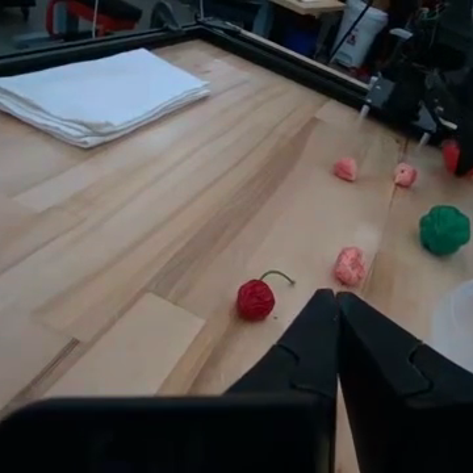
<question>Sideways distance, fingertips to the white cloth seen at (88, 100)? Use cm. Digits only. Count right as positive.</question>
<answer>-21.4</answer>
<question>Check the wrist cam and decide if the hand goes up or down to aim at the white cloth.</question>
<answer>up</answer>
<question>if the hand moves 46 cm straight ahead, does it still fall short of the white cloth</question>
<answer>No.</answer>
